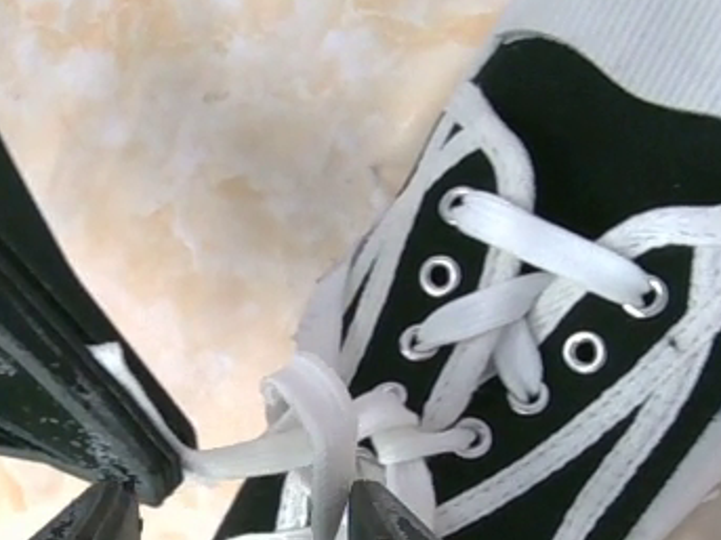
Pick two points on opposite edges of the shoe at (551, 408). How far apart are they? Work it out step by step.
True span ≈ 9.0 cm
Edge pixels: (349, 259), (689, 510)
Span in pixels = √((689 - 349)² + (510 - 259)²) = 423 px
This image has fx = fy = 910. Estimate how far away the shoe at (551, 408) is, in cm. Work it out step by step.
Depth = focal length × true span / span in pixels = 910 × 9.0 / 423 = 19.4 cm
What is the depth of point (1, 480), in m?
0.370
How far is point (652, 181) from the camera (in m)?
0.180
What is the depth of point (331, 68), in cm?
27.0
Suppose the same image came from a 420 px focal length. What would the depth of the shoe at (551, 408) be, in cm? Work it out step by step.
Depth = focal length × true span / span in pixels = 420 × 9.0 / 423 = 8.9 cm
